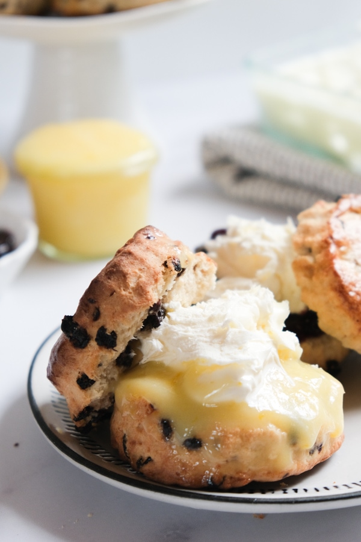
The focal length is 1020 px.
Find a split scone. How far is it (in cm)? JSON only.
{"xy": [224, 397], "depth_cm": 28.8}
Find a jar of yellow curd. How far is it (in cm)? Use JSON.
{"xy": [86, 185], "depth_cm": 46.5}
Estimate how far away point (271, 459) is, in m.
0.285
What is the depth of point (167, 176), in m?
0.606
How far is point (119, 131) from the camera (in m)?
0.506
